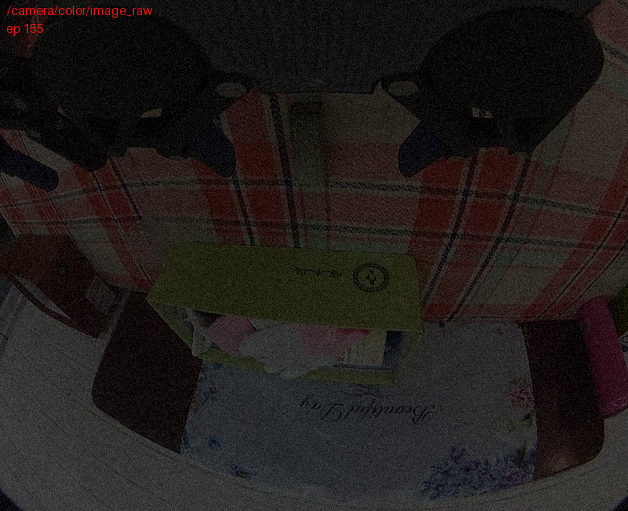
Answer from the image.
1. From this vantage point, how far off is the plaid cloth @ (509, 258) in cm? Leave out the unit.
27.0
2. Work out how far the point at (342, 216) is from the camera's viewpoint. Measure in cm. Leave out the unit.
26.9
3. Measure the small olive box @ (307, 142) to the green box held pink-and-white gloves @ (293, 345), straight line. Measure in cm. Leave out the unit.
20.1
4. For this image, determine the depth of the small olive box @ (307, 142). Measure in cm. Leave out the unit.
19.6
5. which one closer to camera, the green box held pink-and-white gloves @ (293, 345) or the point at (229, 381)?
green box held pink-and-white gloves @ (293, 345)
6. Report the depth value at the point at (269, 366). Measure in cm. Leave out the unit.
35.4
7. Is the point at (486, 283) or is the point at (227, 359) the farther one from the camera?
point at (227, 359)
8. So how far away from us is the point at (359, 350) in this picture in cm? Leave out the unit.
30.7
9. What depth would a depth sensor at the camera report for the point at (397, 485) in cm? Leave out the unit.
25.2
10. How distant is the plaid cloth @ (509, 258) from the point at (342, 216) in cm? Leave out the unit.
19.2
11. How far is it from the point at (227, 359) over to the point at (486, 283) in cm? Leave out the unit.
35.9
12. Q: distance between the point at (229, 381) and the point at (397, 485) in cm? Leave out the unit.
26.7
